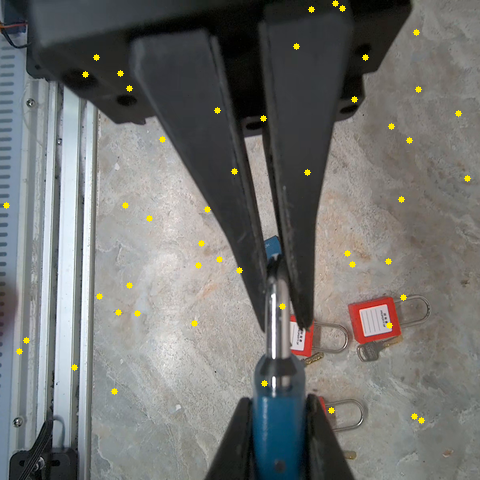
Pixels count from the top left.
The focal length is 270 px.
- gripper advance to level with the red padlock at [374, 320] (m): 0.168
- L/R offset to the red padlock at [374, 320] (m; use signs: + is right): 0.114
